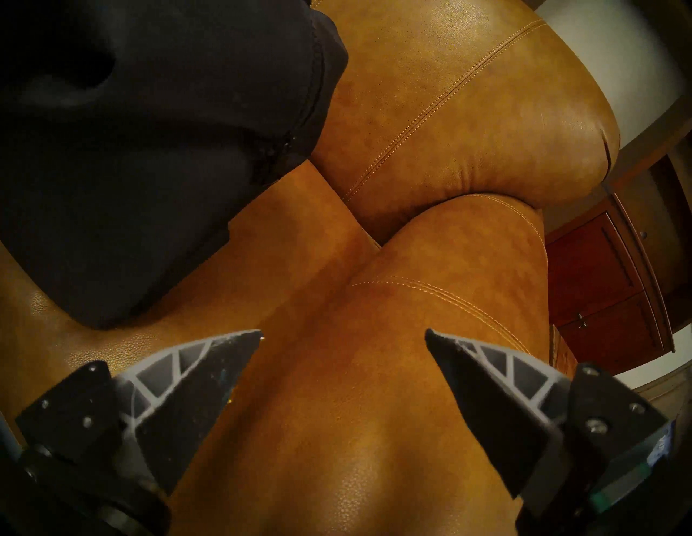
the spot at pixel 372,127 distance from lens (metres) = 0.415
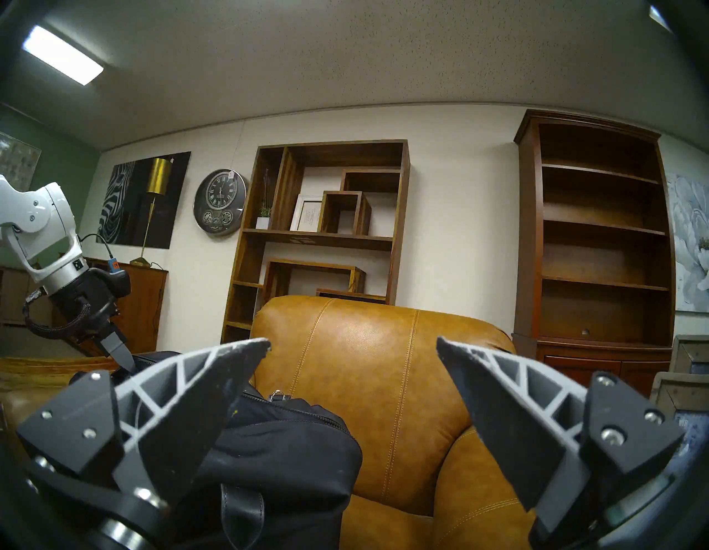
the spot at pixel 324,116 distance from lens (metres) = 2.189
